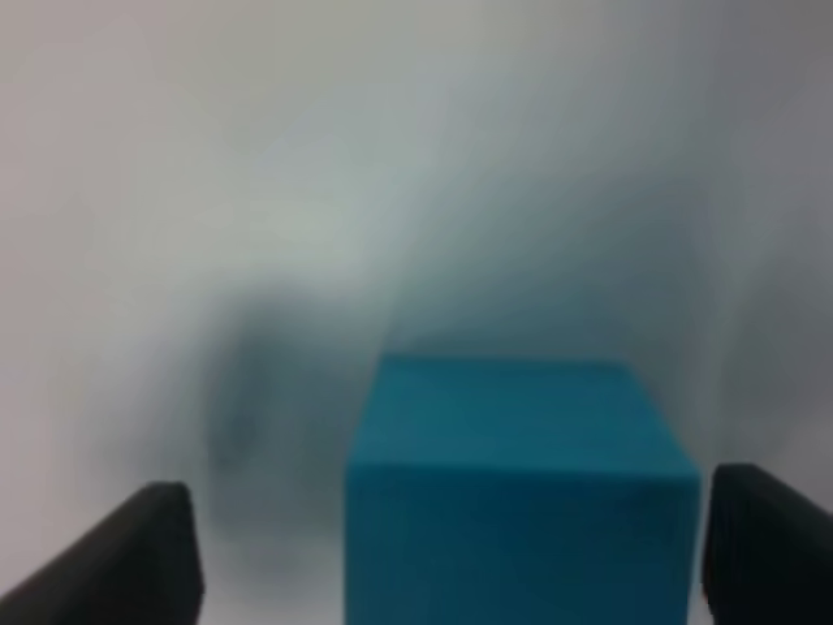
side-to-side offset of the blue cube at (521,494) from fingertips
right by 1.0 centimetres

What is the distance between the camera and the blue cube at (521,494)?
around 9.9 centimetres

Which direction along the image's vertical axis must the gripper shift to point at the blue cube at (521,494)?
up

